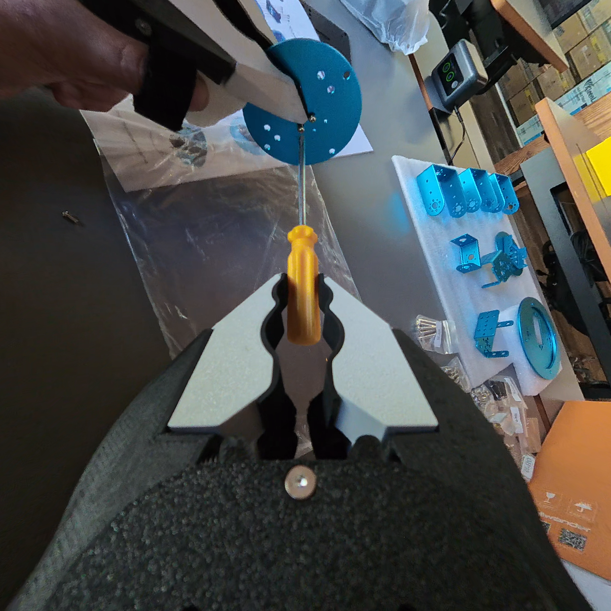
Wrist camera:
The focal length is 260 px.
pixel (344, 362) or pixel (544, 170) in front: pixel (344, 362)
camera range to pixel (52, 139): 163 millimetres
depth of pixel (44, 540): 122 millimetres
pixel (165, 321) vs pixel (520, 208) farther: pixel (520, 208)
